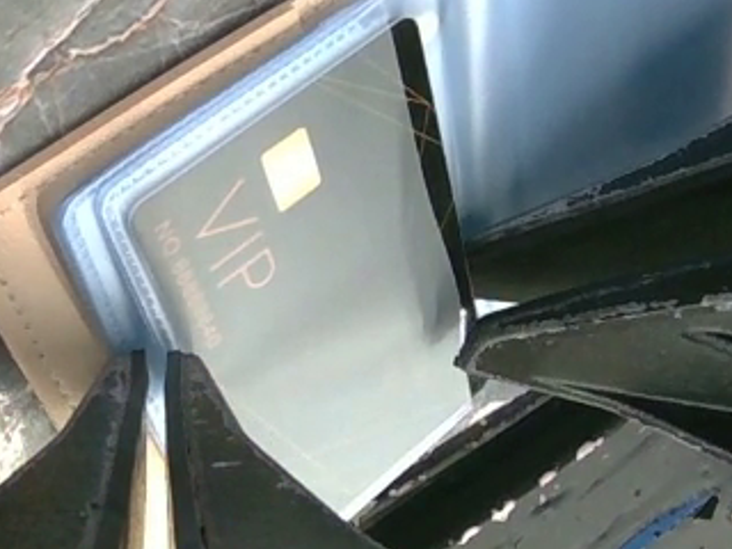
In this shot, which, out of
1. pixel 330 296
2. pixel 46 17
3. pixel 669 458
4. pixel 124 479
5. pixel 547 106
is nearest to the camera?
pixel 124 479

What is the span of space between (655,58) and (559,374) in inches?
2.59

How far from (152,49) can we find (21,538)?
0.243ft

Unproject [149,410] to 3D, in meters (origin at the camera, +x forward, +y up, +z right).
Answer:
(0.133, -0.019, -0.030)

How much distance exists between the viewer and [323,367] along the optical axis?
0.172 metres

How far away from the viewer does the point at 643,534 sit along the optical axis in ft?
1.082

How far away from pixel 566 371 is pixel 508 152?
0.040 metres

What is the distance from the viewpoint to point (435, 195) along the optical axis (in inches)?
6.80

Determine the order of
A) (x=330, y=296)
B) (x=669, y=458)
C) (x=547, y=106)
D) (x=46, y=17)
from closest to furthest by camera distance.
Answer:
(x=46, y=17)
(x=330, y=296)
(x=547, y=106)
(x=669, y=458)

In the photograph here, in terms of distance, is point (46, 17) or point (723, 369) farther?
point (723, 369)

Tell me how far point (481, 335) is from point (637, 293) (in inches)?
1.02

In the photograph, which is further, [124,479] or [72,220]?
[72,220]

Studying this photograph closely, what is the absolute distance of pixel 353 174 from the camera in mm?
158

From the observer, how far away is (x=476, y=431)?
250mm

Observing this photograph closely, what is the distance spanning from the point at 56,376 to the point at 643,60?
0.127 metres

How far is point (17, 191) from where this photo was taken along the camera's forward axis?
0.400 feet

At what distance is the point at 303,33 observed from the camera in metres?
0.143

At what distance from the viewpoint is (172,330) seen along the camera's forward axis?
145 millimetres

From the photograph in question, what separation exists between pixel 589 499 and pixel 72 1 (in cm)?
22.3

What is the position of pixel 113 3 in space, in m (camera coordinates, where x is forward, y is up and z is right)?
(0.123, 0.035, -0.032)

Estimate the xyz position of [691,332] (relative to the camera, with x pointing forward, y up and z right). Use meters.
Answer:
(0.171, -0.009, 0.050)

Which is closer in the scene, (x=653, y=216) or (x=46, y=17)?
(x=46, y=17)

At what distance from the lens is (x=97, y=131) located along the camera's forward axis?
0.416ft
